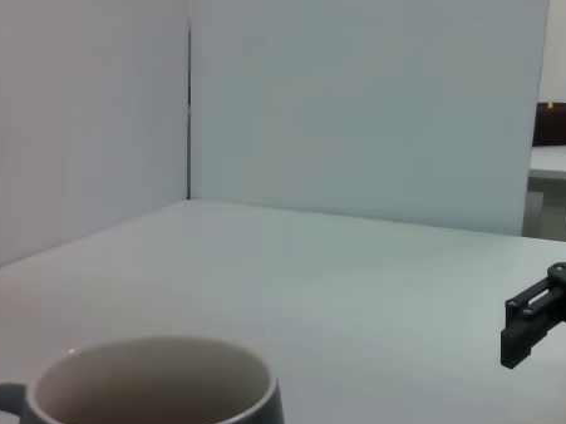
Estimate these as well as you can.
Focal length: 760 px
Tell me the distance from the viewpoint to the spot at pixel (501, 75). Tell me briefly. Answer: Approximately 76.8 centimetres.
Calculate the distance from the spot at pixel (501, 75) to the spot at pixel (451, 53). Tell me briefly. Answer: Roughly 5.6 centimetres in a straight line.
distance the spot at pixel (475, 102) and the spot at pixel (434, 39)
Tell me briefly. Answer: Best guess: 7.6 centimetres.
